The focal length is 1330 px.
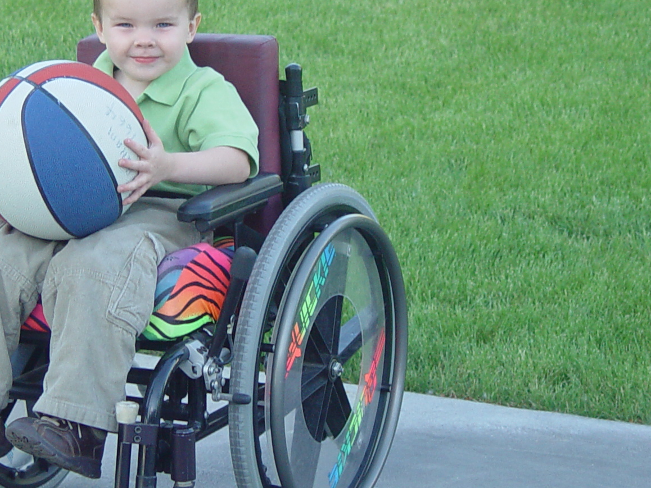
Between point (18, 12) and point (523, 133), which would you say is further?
point (18, 12)

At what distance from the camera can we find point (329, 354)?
9.12ft

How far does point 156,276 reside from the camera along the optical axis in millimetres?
2502

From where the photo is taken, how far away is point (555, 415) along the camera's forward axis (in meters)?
3.51

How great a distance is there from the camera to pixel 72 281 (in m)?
2.41

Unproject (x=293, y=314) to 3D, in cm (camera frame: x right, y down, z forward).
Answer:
(-6, 13, 245)

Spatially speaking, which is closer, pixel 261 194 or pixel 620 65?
pixel 261 194

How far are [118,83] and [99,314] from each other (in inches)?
20.2

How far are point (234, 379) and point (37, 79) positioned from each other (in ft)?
2.26

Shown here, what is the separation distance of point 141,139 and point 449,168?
279 cm

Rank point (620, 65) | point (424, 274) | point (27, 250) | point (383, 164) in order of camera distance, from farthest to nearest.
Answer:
point (620, 65) > point (383, 164) > point (424, 274) > point (27, 250)

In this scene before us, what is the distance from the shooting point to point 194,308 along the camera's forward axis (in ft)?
8.35

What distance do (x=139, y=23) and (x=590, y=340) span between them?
1.84 meters

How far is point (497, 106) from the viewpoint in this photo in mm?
5799

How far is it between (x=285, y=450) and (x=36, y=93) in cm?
82

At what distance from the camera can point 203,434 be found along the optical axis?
2.56 meters

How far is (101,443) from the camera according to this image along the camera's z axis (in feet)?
8.13

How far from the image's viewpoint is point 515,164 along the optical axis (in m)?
5.25

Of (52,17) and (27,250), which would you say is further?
(52,17)

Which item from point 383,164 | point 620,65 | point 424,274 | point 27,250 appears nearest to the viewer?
point 27,250

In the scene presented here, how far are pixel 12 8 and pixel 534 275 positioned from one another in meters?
3.44

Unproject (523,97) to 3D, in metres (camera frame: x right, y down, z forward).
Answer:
(0.86, -0.64, 5.87)

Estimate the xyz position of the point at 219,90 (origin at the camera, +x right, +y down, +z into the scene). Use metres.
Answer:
(-0.22, -0.32, 2.80)
